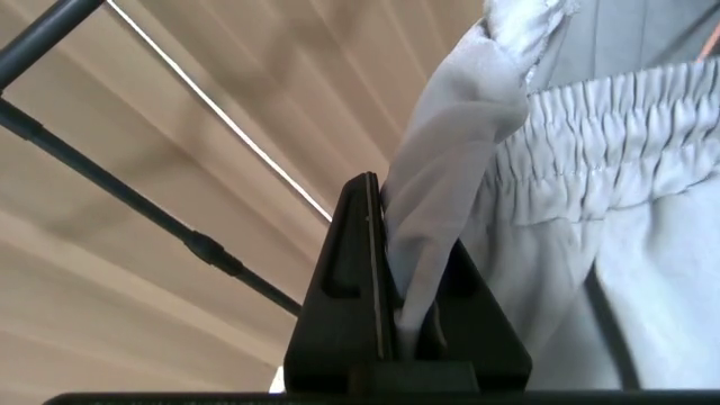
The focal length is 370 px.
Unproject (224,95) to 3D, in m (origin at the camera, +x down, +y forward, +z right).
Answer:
(-0.193, 0.674, -0.242)

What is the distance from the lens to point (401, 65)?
775 mm

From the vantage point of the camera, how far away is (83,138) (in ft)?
2.054

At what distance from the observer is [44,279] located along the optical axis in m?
0.756

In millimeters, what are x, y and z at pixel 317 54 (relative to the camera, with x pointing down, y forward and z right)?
(-277, 699, -73)

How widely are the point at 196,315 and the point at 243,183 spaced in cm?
40.6

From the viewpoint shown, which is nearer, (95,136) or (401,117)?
(95,136)

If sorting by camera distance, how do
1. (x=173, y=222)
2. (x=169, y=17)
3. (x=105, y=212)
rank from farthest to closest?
(x=105, y=212), (x=169, y=17), (x=173, y=222)

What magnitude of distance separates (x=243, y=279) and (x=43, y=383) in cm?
75.0

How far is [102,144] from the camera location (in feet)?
2.120

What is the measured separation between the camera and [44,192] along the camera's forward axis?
659 mm

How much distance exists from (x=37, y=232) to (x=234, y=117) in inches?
16.89

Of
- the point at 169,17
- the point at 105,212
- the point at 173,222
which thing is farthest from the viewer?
the point at 105,212

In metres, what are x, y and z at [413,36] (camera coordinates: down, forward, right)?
(-0.332, 0.744, 0.116)

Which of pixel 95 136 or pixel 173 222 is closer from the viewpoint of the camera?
pixel 173 222

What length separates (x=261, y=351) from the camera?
114.5 centimetres

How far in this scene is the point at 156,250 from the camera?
81.2cm

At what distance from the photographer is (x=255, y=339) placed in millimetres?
1101

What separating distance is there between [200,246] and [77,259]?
1.472 feet

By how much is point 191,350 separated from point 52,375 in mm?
311

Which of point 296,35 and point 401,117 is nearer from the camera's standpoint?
point 296,35

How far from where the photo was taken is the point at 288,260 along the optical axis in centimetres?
99.2

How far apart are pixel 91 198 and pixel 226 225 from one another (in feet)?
0.858
